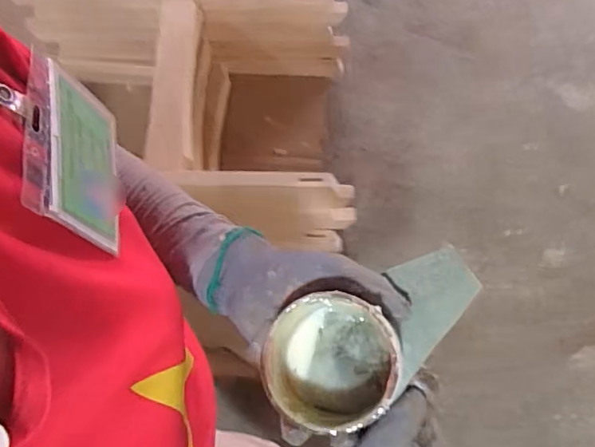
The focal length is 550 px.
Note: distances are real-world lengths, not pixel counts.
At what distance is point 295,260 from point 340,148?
1.24 metres

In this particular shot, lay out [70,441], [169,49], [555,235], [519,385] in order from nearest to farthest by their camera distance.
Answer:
[70,441]
[169,49]
[519,385]
[555,235]

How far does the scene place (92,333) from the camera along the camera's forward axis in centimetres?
29.1

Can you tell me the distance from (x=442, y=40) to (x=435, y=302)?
161.6 cm

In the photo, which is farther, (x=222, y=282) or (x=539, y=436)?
(x=539, y=436)

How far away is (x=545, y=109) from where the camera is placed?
1.67 meters

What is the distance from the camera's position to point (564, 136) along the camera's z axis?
5.333ft

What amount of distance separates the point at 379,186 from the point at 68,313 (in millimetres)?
1340

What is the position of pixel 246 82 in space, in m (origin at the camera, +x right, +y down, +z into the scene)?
(-0.136, -0.378, 1.472)

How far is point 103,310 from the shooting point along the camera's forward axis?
0.30 meters

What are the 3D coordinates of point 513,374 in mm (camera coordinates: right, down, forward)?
(538, 377, 1367)

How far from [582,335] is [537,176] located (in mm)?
456

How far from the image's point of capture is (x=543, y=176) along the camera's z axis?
1.58 meters

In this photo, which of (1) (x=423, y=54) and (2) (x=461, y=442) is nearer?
(2) (x=461, y=442)

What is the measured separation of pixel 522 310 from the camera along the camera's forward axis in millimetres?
1434

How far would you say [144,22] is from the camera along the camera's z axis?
133.6 cm

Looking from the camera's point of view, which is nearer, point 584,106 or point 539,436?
point 539,436

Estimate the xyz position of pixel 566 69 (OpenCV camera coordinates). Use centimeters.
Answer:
(84.8, -48.4, 172.9)

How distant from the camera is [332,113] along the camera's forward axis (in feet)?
5.26

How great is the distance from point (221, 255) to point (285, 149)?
105.4 centimetres

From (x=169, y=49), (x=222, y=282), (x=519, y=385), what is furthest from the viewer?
(x=519, y=385)

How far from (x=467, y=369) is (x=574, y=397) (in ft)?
0.86

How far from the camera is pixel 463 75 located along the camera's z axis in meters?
1.72
